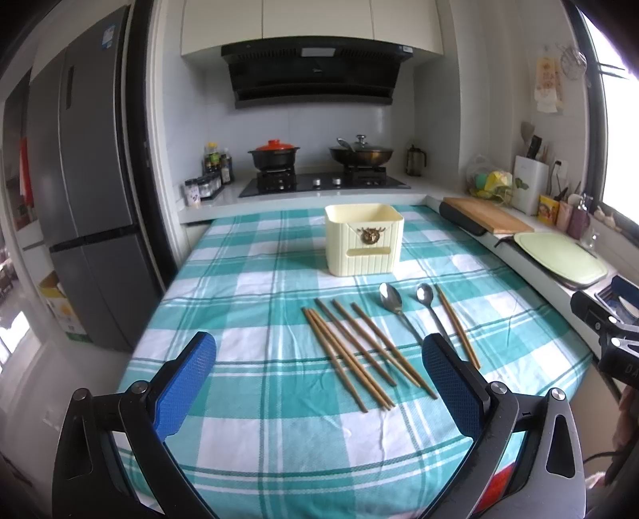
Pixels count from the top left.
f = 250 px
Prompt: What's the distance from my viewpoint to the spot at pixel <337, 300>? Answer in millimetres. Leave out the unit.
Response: 465

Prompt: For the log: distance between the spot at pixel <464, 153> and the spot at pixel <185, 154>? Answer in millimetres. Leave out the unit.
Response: 1303

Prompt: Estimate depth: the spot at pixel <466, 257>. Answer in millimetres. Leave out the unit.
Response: 590

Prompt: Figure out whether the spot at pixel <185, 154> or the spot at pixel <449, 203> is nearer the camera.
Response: spot at pixel <449, 203>

